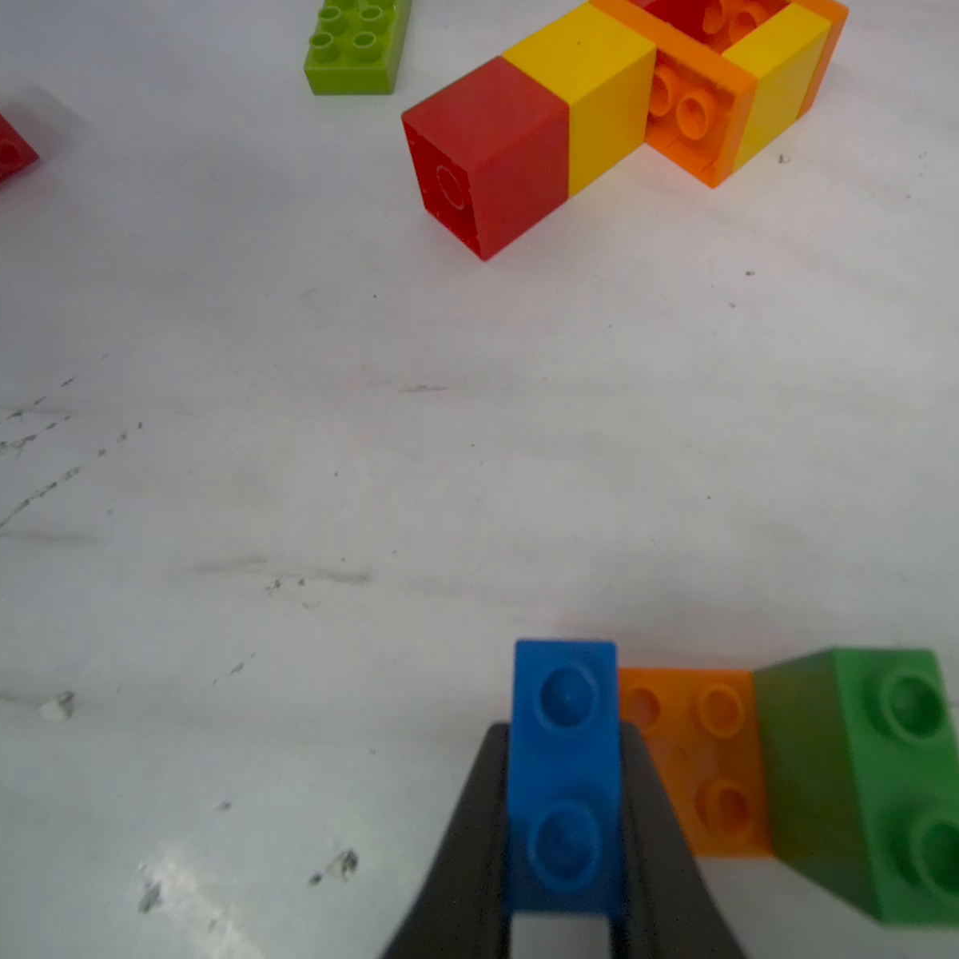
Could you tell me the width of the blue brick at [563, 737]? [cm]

1.6

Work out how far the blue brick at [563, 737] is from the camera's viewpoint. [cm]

7.5

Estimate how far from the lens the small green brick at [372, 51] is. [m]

0.197

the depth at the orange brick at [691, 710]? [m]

0.103

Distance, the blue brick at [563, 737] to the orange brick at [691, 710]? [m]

0.039

